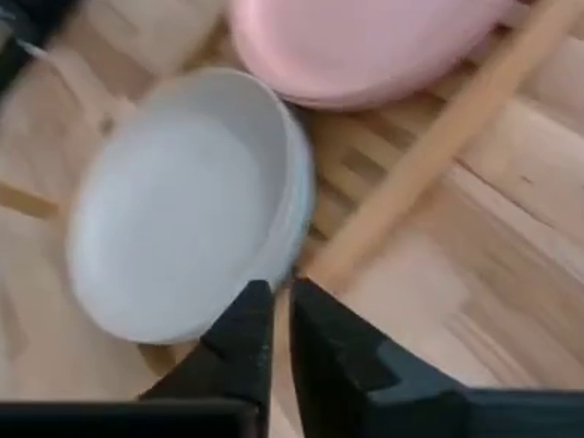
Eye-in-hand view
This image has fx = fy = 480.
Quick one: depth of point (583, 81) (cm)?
Its depth is about 26.9 cm.
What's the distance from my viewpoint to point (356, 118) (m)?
I'd estimate 0.328 m.
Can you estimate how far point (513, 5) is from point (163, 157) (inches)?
9.9 in or so.
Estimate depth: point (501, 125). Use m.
Looks like 0.281 m.
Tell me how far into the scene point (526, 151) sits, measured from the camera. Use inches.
It's about 10.7 in away.
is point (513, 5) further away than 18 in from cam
no
